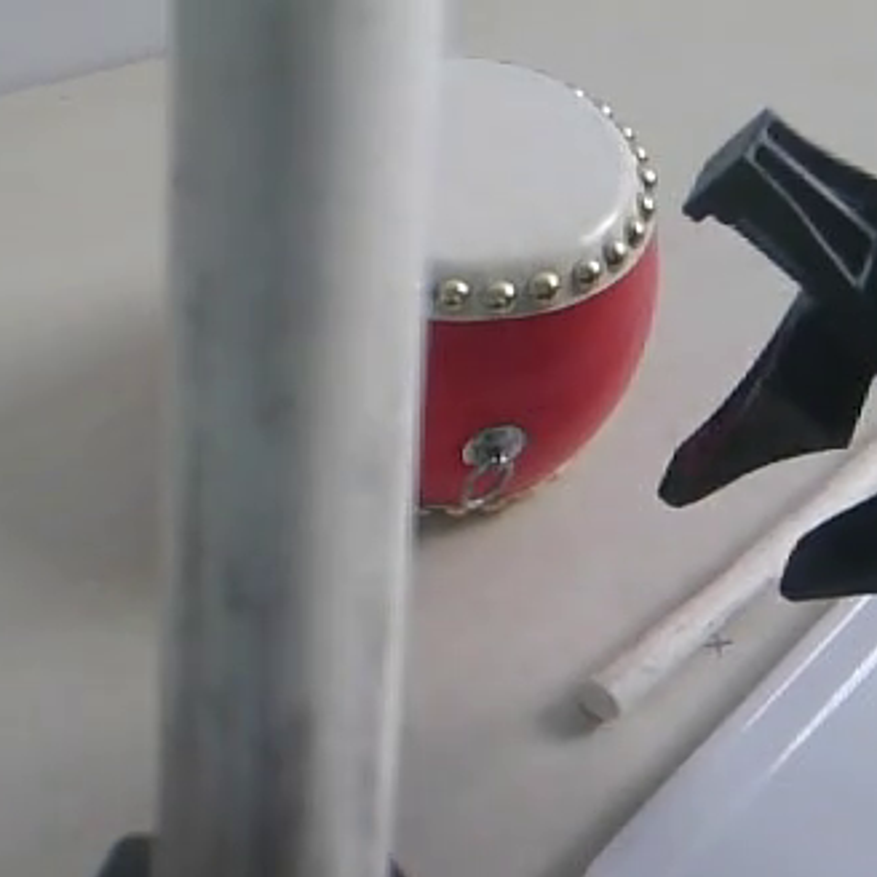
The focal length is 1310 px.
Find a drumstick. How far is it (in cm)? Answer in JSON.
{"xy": [656, 661], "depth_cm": 40.7}
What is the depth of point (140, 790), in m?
0.390
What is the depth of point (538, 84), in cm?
41.3
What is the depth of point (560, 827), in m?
0.379
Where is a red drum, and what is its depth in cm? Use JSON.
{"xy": [541, 212], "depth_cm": 37.8}
